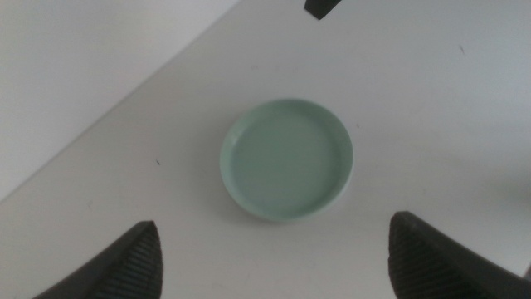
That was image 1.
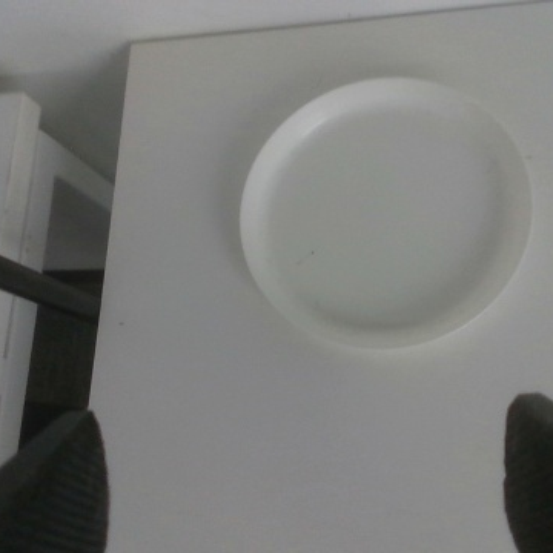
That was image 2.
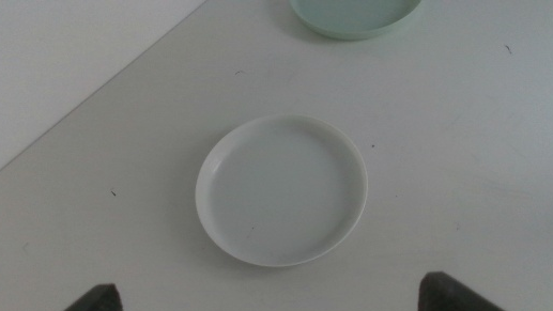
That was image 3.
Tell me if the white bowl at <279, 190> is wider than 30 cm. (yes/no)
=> No
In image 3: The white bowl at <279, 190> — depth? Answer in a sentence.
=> It's about 55.0 cm away.
